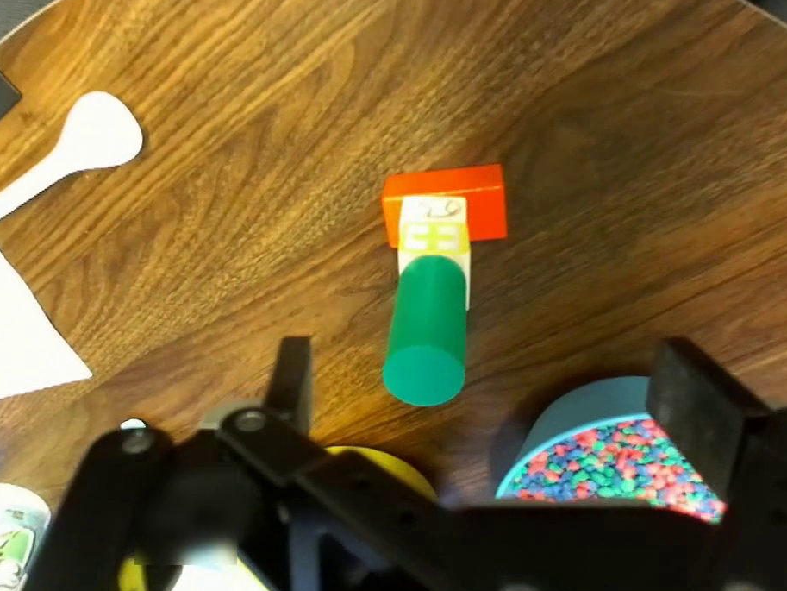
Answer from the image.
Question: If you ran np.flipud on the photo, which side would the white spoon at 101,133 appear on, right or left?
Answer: Left

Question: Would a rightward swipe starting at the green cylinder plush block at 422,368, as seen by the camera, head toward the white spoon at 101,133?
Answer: No

